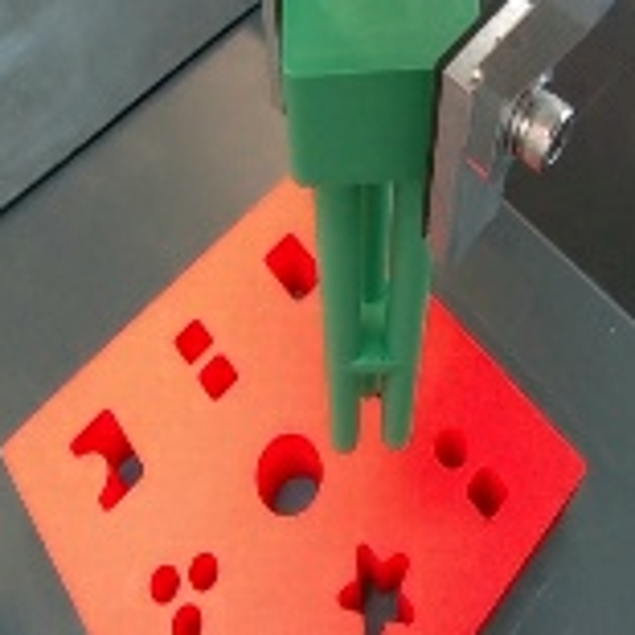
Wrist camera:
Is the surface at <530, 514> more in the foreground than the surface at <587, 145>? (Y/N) Y
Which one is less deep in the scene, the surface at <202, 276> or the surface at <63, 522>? surface at <63, 522>
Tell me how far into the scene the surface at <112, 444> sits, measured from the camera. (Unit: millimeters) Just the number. 386
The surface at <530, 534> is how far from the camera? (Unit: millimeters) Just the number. 322
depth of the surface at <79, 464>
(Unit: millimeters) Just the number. 358
